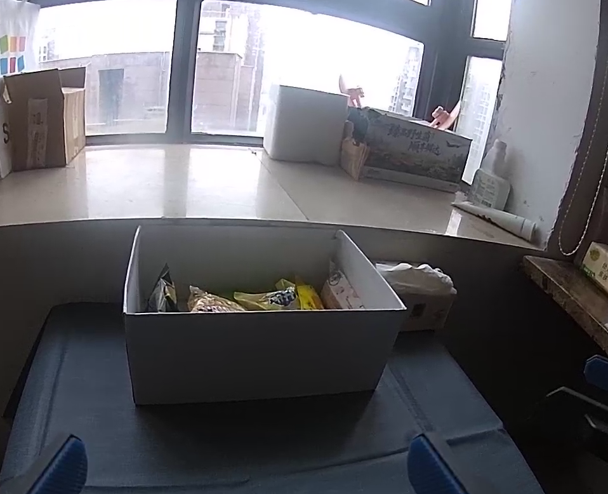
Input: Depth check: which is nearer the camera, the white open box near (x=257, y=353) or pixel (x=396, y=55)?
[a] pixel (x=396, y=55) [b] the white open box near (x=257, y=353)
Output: b
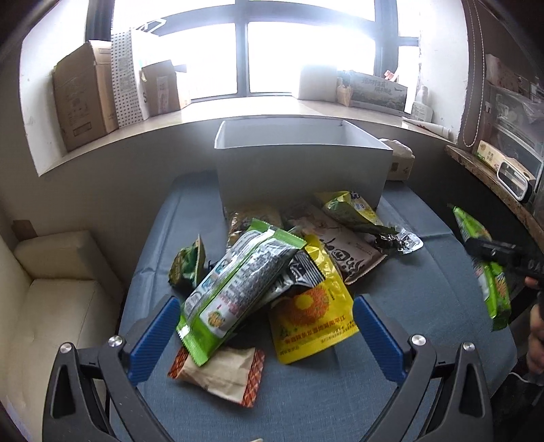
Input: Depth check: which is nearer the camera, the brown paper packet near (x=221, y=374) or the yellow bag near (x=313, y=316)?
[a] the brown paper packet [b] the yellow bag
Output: a
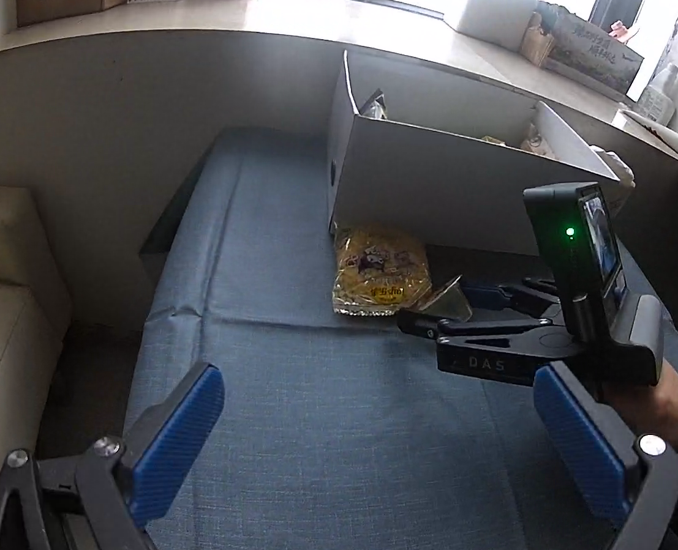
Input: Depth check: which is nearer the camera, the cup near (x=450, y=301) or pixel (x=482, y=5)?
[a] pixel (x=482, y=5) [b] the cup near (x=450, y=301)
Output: b
